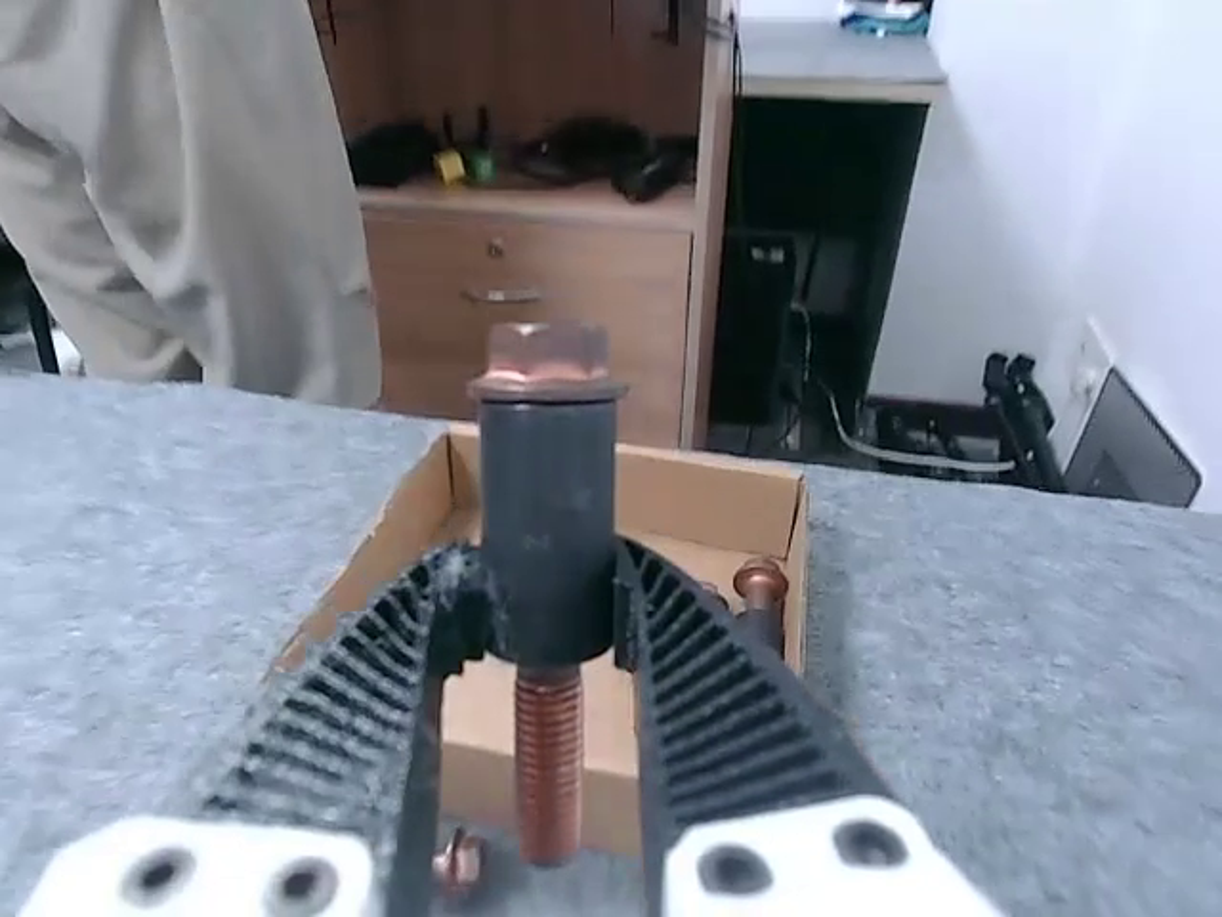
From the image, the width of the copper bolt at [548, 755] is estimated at 1.0 centimetres.
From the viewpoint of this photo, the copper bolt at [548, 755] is 12.8 centimetres away.
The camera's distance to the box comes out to 36.0 centimetres.
